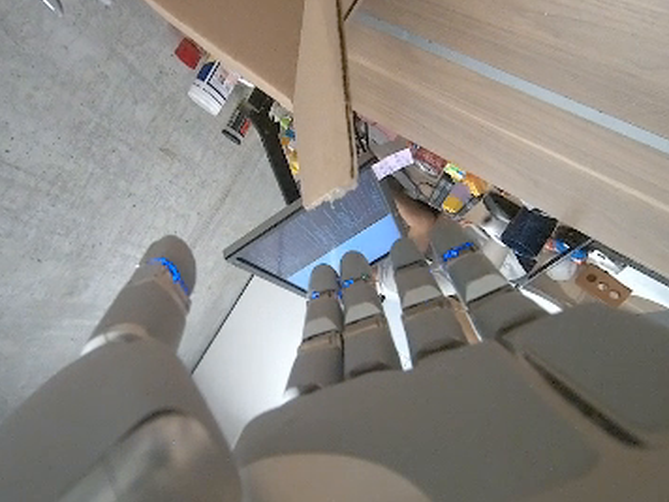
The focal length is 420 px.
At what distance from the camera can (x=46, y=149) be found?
1.034 m

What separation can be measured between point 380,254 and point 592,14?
1042 mm

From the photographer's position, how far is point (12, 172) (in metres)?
0.984

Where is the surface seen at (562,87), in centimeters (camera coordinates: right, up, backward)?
(19.8, 13.3, -41.5)

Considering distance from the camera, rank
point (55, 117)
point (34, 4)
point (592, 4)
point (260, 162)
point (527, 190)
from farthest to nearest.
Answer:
point (260, 162)
point (55, 117)
point (34, 4)
point (527, 190)
point (592, 4)

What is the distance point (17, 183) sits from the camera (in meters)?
1.010

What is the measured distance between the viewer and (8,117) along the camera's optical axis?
91.8cm

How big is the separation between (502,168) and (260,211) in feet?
5.599

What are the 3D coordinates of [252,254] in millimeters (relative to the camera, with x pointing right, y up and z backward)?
(-186, -8, -907)

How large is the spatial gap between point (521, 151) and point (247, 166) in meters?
1.499

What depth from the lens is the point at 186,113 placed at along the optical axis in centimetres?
142.2

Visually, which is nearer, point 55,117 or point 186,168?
point 55,117

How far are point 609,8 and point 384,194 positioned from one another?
676mm

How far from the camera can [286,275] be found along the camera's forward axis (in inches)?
44.09

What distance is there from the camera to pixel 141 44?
1147mm

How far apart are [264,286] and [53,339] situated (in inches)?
49.03

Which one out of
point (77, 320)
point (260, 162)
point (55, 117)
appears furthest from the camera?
point (260, 162)

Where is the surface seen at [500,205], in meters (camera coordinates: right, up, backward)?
(0.392, 0.098, -1.099)

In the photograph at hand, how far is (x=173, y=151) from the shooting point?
4.758ft

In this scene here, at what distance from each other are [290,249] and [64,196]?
29.05 inches

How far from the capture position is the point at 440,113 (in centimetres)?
59.0

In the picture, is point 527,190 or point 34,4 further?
point 34,4

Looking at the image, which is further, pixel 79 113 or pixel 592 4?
pixel 79 113
